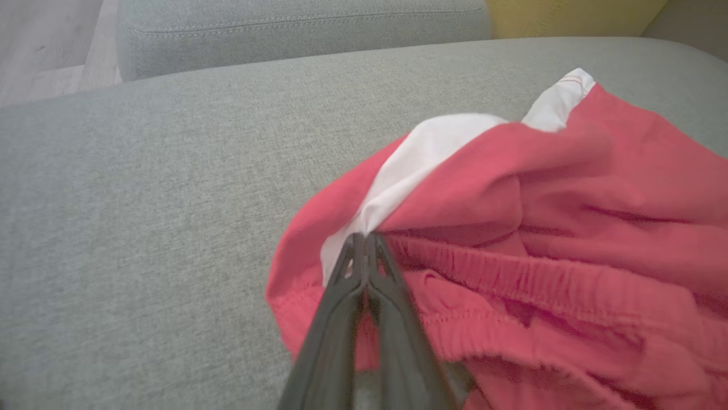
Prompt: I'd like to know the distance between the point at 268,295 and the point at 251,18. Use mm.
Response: 357 mm

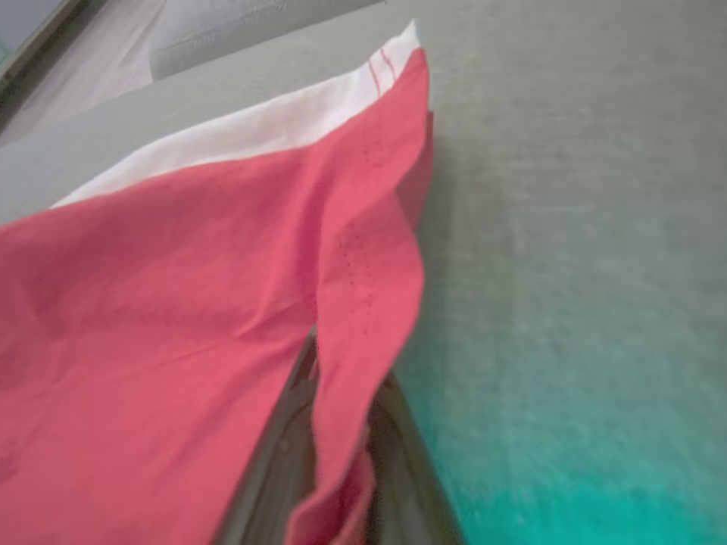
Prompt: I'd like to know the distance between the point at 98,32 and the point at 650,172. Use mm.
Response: 2812 mm

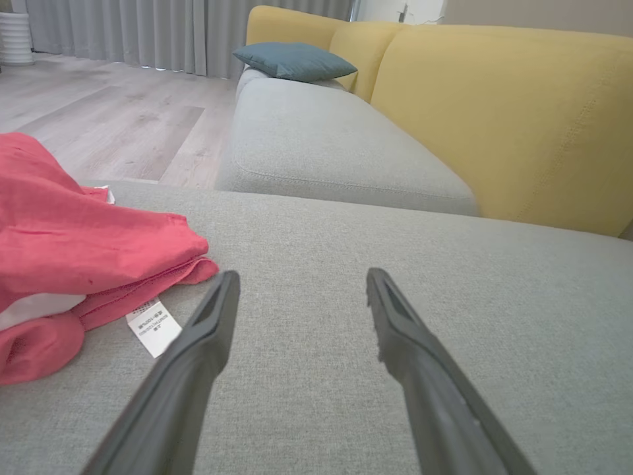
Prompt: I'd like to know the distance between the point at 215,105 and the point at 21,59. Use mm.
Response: 1620 mm

